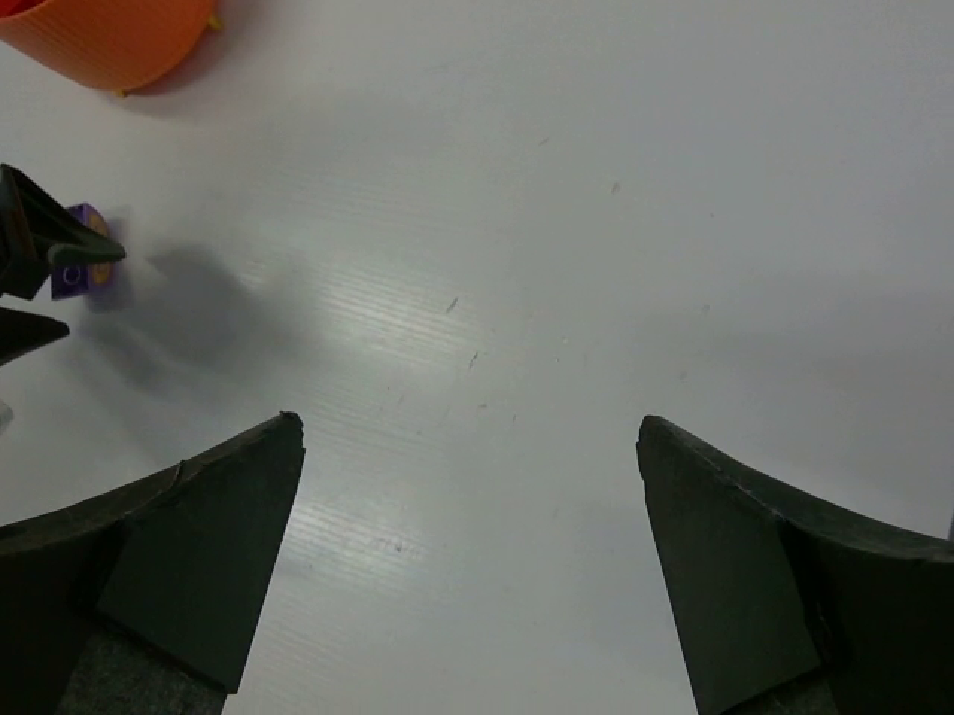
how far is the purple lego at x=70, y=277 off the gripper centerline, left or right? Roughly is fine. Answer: Probably 273 mm left.
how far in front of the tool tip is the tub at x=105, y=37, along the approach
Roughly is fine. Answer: 291 mm or so.
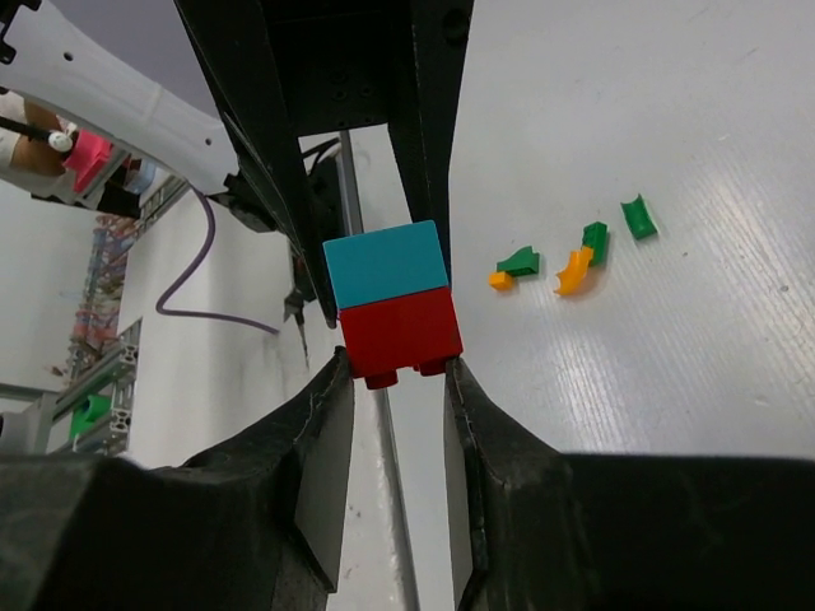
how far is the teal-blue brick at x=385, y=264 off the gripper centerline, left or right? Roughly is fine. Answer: Probably 4 mm left.
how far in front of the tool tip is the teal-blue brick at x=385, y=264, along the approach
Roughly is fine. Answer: 14 mm or so.
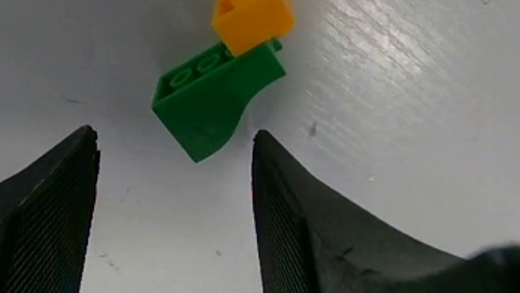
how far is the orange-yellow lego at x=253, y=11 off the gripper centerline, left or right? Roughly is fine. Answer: Probably 18 mm right.
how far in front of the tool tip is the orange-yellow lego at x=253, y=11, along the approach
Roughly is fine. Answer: 10 mm or so.
